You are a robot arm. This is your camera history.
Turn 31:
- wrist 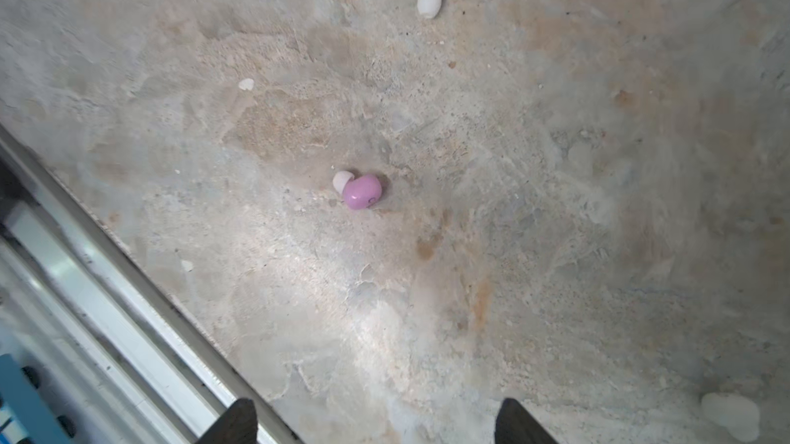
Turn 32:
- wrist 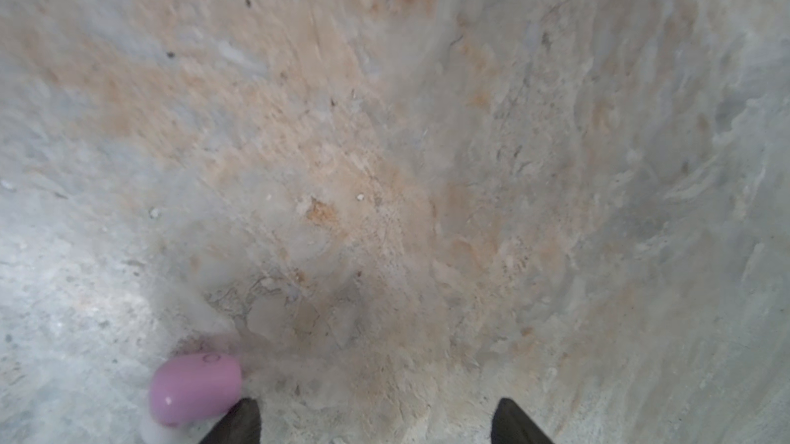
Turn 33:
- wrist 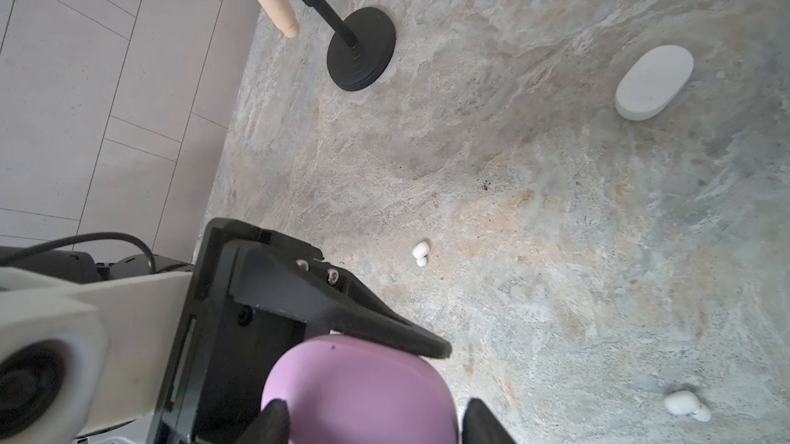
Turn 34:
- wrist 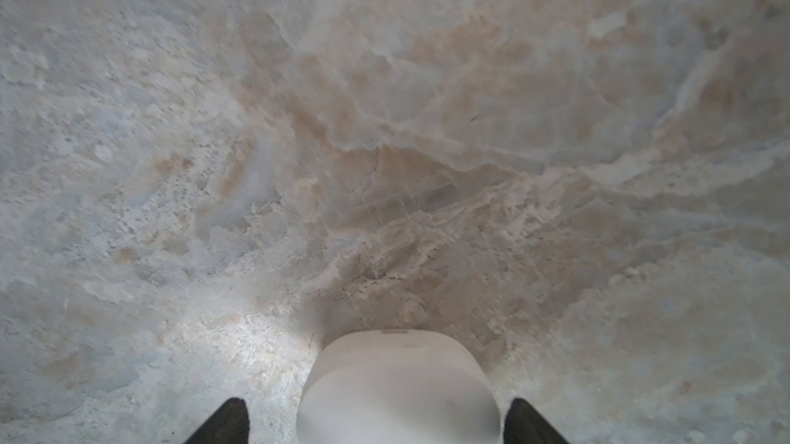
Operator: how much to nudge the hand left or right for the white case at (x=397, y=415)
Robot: Right 0.7 cm
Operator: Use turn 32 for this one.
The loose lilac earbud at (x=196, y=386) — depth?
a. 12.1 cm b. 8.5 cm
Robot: b. 8.5 cm
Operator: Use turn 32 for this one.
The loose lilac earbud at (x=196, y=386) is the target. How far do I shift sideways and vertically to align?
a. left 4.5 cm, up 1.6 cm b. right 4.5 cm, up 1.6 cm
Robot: a. left 4.5 cm, up 1.6 cm
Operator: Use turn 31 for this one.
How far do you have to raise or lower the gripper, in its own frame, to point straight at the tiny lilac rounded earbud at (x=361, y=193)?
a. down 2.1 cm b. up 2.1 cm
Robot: b. up 2.1 cm
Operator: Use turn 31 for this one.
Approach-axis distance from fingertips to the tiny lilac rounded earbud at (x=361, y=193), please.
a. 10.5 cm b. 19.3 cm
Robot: a. 10.5 cm
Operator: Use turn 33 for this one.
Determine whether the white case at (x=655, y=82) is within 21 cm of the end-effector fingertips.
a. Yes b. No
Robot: b. No
